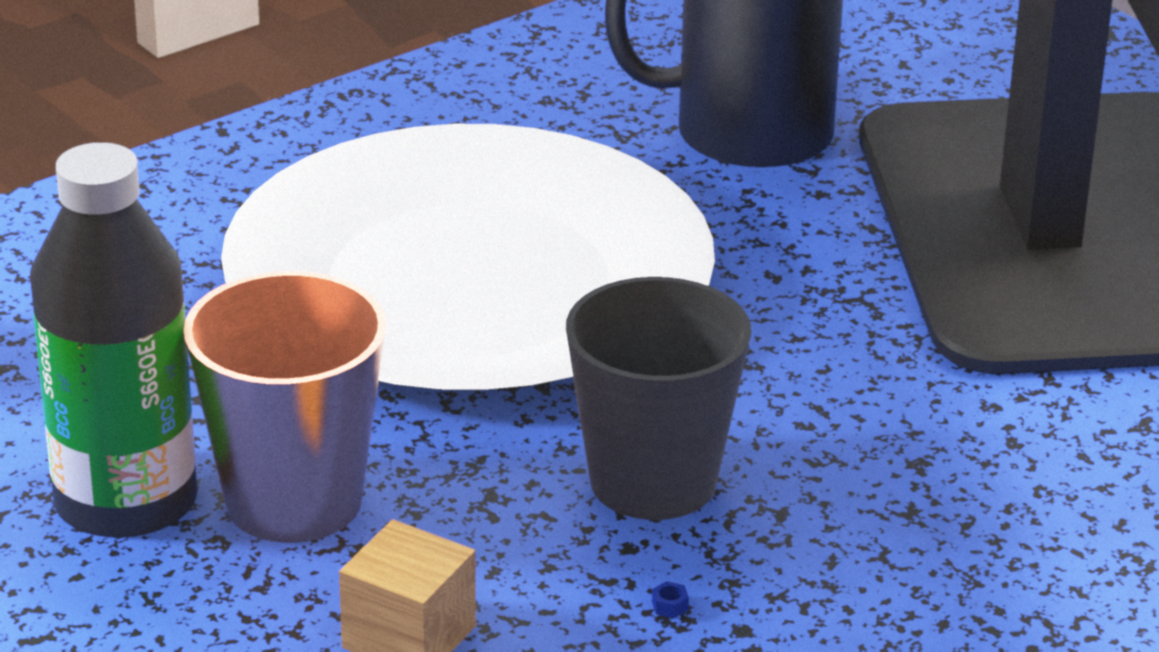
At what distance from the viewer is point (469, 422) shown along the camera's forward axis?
1.263m

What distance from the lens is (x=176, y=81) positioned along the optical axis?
289.6 cm

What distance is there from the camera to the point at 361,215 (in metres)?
1.384

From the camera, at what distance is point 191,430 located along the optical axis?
1.199 m

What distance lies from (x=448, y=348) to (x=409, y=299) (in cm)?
4.2

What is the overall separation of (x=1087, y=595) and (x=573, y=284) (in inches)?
11.34

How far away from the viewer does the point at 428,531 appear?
120.2cm

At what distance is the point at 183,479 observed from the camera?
1199 millimetres

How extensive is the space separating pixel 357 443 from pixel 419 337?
13.6 centimetres

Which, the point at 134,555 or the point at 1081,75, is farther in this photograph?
the point at 1081,75

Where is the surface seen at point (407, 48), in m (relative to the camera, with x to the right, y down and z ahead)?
(-0.167, -0.269, 2.955)

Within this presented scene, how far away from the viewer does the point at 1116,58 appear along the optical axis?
1.529 m

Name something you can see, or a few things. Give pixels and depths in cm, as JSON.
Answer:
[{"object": "cup", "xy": [288, 426], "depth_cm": 115.3}, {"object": "bottle", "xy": [112, 353], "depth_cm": 114.7}]

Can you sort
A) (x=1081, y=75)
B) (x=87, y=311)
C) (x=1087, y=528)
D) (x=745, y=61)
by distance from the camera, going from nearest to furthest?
(x=87, y=311) < (x=1087, y=528) < (x=1081, y=75) < (x=745, y=61)

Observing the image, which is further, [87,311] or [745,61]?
[745,61]

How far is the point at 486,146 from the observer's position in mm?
1419

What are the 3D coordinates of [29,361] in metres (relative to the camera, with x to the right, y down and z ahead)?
(-0.234, 0.015, 1.296)

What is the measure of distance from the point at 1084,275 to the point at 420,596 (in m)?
0.385
